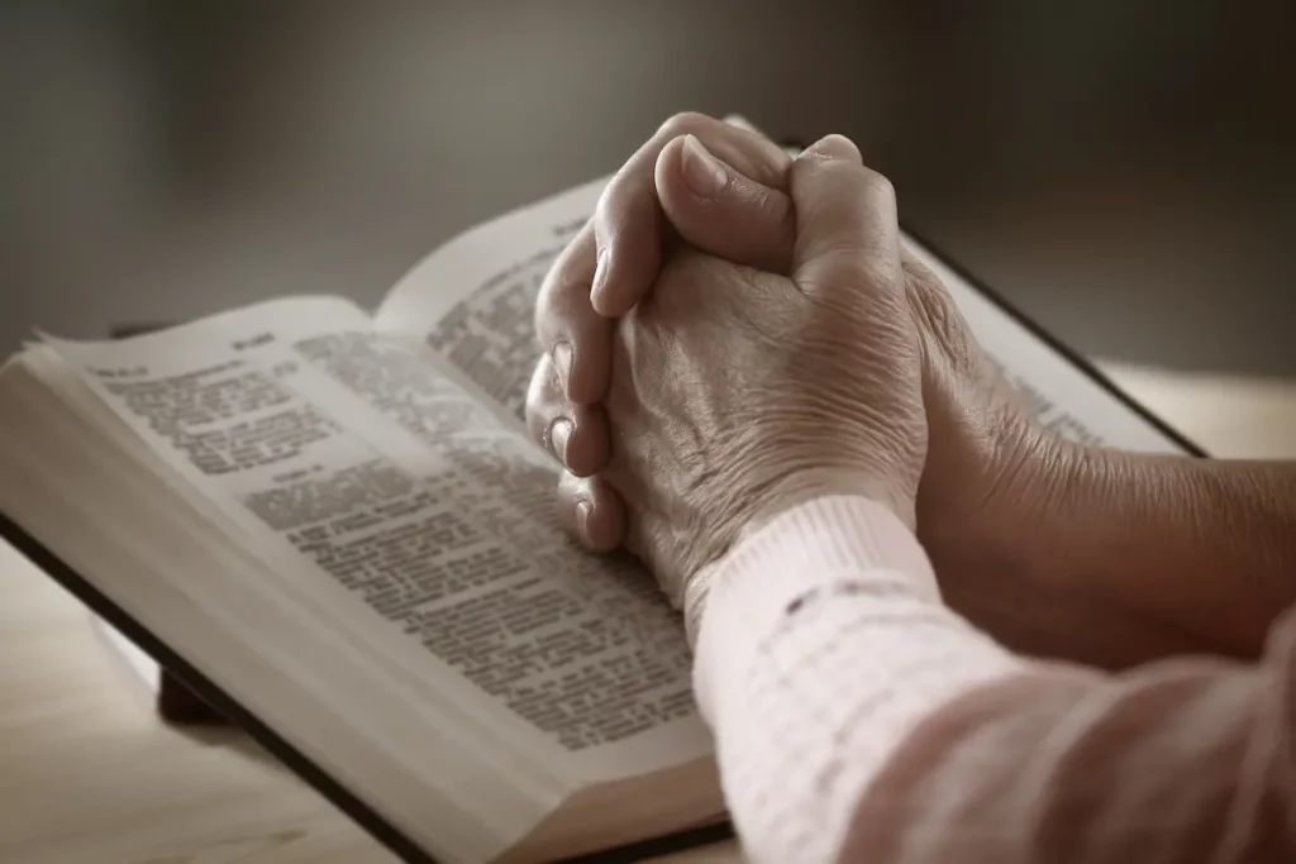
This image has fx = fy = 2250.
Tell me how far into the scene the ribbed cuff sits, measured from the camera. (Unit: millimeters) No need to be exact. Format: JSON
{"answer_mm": 599}

